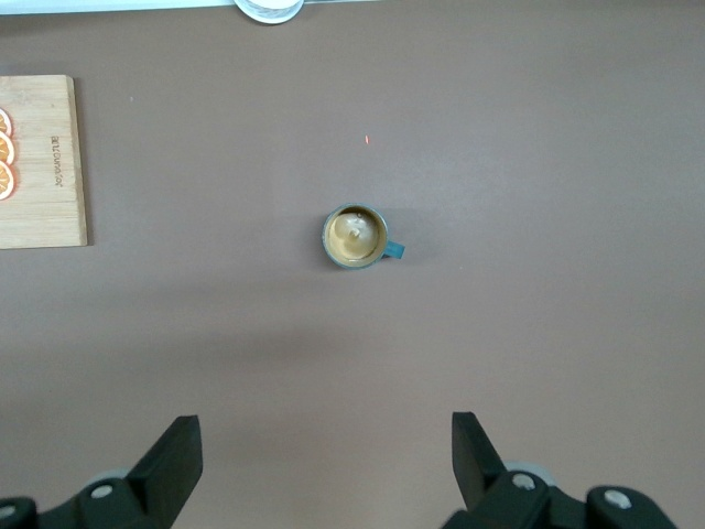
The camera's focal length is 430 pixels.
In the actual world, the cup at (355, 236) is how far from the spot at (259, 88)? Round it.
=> 25 centimeters.
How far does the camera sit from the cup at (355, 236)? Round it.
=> 62 centimeters.
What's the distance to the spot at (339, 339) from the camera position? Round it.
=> 63 centimeters.
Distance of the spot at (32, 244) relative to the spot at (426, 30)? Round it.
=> 64 centimeters.
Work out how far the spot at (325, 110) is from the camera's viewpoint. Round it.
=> 61 centimeters.
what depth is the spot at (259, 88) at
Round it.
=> 60 centimeters.
